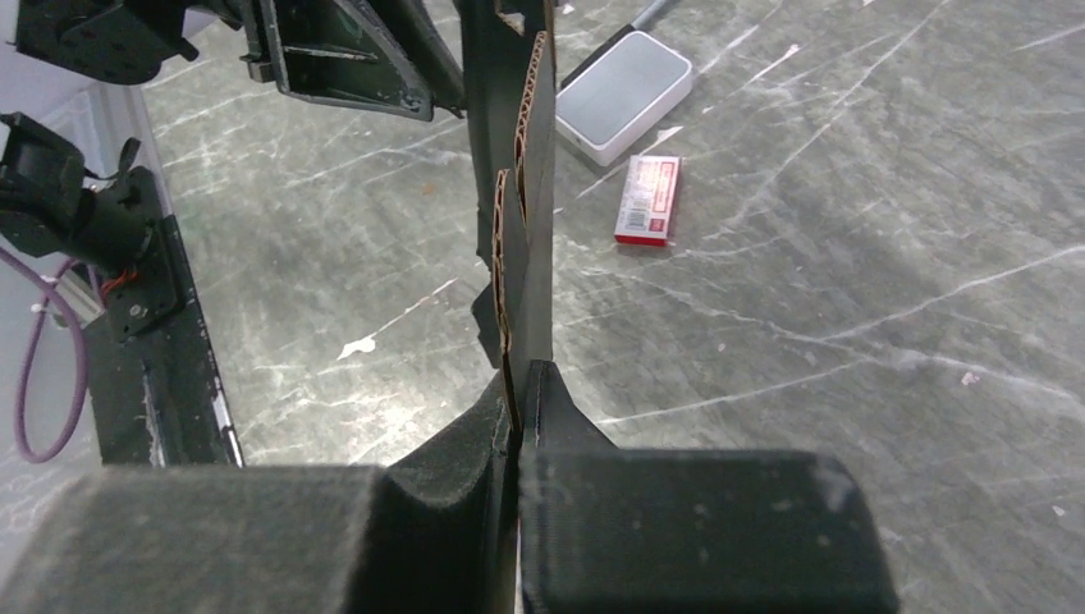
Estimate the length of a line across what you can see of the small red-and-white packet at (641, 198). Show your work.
Real span ~ 3.7 cm
Edge pixels: (623, 196), (673, 204)
Span in the image = sqrt((673 - 623)**2 + (204 - 196)**2) = 51 px
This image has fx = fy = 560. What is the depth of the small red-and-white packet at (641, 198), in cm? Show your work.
Distance = focal length * real span / span in the image = 560 * 3.7 / 51 = 40.6 cm
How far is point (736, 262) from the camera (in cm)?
38.6
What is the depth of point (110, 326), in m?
0.514
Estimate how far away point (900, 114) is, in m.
0.395
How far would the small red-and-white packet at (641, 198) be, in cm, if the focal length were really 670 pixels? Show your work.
Distance = focal length * real span / span in the image = 670 * 3.7 / 51 = 48.6 cm
